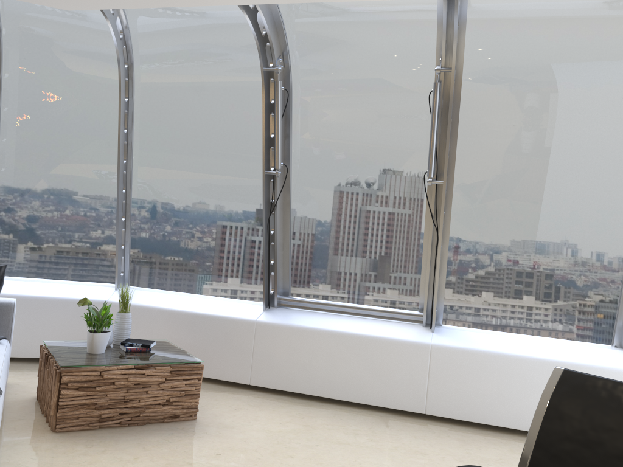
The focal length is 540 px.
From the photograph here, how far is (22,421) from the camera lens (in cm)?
354

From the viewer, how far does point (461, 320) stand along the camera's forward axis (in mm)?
4864

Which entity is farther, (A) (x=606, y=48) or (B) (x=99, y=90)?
(B) (x=99, y=90)

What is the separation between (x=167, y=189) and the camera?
5.39 meters

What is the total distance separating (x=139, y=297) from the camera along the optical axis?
533 centimetres

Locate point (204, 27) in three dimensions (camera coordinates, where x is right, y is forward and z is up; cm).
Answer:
(-93, 466, 178)

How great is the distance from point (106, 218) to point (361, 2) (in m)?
3.29

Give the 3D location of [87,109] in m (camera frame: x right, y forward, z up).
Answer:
(-2.16, 5.21, 1.20)

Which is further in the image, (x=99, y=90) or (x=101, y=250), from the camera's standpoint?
(x=101, y=250)

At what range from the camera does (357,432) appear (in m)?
3.97

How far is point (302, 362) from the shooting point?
4.70 metres

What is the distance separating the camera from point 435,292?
454 centimetres

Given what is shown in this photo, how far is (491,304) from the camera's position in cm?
476

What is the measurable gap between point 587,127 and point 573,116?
141mm

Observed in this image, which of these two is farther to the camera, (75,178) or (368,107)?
(75,178)

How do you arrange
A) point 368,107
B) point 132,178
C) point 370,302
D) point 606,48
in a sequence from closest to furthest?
1. point 606,48
2. point 368,107
3. point 370,302
4. point 132,178

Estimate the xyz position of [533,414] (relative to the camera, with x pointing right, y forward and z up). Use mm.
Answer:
(1728, 4203, -1410)

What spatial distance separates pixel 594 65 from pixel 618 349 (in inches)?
89.3

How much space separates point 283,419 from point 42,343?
8.33ft

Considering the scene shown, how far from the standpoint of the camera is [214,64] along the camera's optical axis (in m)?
4.90

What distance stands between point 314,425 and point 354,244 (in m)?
1.69

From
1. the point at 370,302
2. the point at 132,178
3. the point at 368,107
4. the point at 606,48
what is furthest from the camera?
the point at 132,178

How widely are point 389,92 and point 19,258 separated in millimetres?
3974
